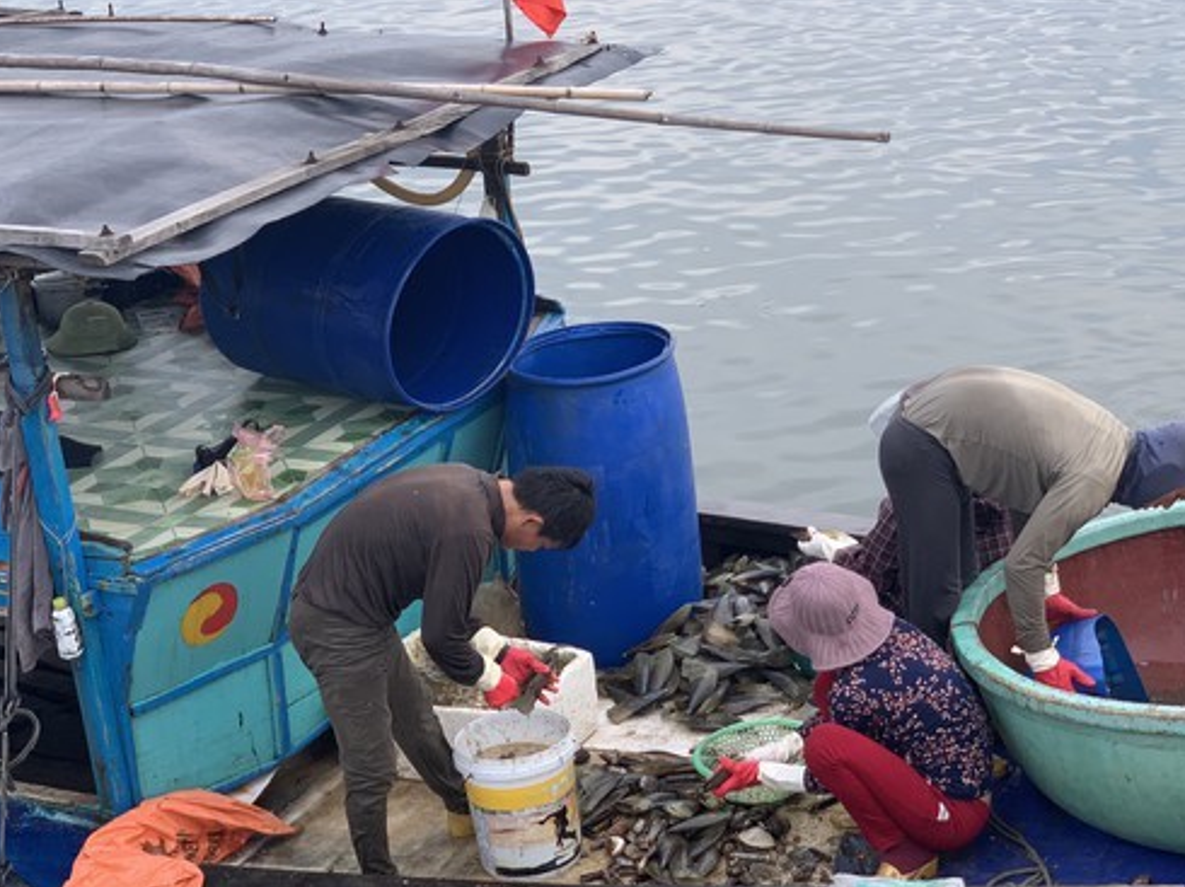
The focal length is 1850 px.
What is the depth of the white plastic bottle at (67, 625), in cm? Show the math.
Edge pixels: (60, 597), (72, 661)
Physical span: about 19.8 cm
Span in pixels = sqrt((72 - 60)^2 + (661 - 597)^2) = 65 px
Distance = focal length * physical span / span in pixels = 1850 * 19.8 / 65 = 563.5 cm
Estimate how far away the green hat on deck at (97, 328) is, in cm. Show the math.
Edge pixels: (46, 340), (138, 332)
Physical span: about 37.4 cm
Span in pixels = sqrt((138 - 46)^2 + (340 - 332)^2) = 92 px
Distance = focal length * physical span / span in pixels = 1850 * 37.4 / 92 = 752.1 cm
